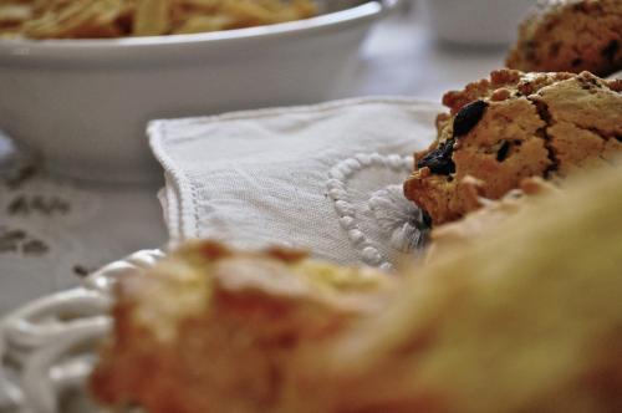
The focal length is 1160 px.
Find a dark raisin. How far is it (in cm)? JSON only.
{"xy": [439, 159], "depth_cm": 47.7}
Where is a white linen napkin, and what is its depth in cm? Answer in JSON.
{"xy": [297, 177], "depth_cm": 51.3}
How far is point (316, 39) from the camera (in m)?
0.637
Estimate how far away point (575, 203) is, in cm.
30.5
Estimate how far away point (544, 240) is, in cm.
30.2
